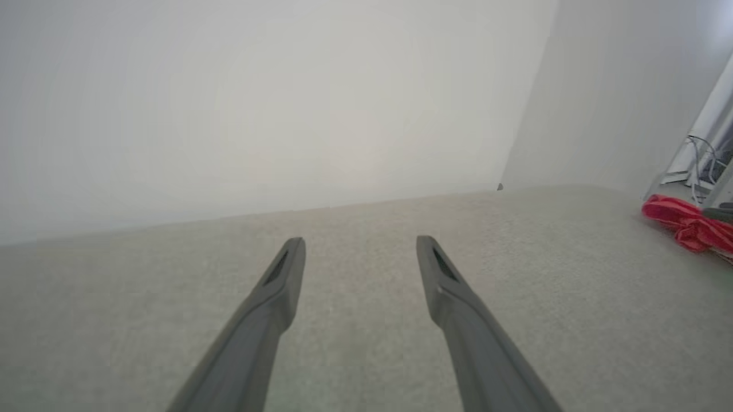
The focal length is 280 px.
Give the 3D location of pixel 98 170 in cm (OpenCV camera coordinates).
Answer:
(-36.6, -3.6, 36.7)

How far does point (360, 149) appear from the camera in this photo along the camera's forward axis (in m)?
0.51

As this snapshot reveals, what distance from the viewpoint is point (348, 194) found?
1.782 ft

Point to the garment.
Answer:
(686, 225)

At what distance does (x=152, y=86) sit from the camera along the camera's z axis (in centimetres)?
35.4

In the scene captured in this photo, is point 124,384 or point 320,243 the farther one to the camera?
point 320,243

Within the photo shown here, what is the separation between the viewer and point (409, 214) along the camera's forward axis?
1.218 feet

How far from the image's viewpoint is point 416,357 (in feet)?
0.62

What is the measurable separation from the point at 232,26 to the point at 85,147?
0.823 feet

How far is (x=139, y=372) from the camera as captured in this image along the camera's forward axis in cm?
17.2

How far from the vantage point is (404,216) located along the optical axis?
365 millimetres

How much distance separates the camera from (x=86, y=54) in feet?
1.02

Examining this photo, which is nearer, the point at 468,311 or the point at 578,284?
the point at 468,311

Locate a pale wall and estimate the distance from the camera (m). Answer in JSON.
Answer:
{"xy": [257, 103], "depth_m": 0.413}

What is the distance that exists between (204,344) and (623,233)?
0.47 m

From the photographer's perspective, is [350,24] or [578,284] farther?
[350,24]

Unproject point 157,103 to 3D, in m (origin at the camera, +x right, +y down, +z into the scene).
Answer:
(-0.279, -0.125, 0.364)

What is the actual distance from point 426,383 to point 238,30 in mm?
435

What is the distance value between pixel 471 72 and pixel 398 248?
41.7 cm
